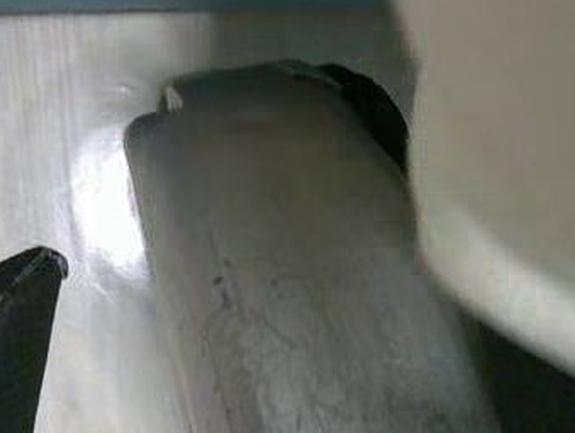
How far away does the surface at column 563, row 369 sit from the point where this was shot in cm? Use a full sentence.

The range from the camera to the surface at column 563, row 369 is 8.2 centimeters.

The surface at column 72, row 50 is how far from the camera in cm? Use a full sentence.

Seen from the camera, the surface at column 72, row 50 lies at a depth of 50.0 centimeters.

Distance from the surface at column 29, row 155 to the surface at column 21, row 325 in cm? Use a full sentence.

Between the surface at column 21, row 325 and the surface at column 29, row 155, the distance is 44.1 centimeters.

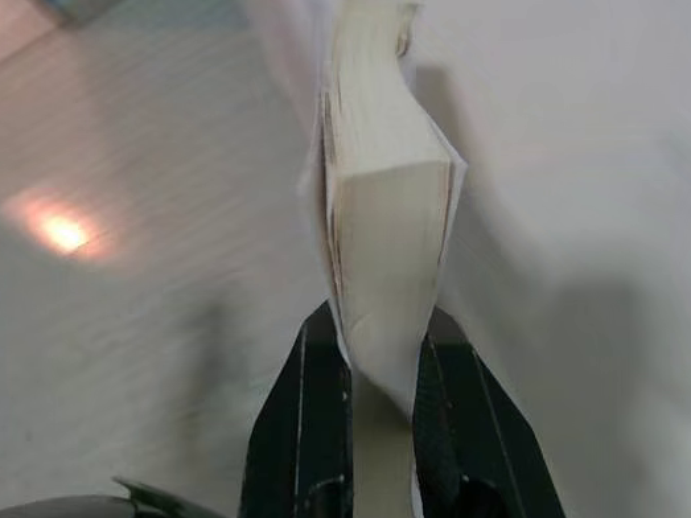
How far away does the thick paperback book at column 386, row 197 sit from the point where this was shot in cm? Use a full sentence.

The range from the camera to the thick paperback book at column 386, row 197 is 7.0 centimeters.

The surface at column 645, row 279 is how far from the camera in cm? Use a full sentence.

Seen from the camera, the surface at column 645, row 279 lies at a depth of 22.1 centimeters.

Distance from the surface at column 221, row 253 to the thick paperback book at column 386, row 197 in cm? Use a full sentence.

Between the thick paperback book at column 386, row 197 and the surface at column 221, row 253, the distance is 84.3 centimeters.

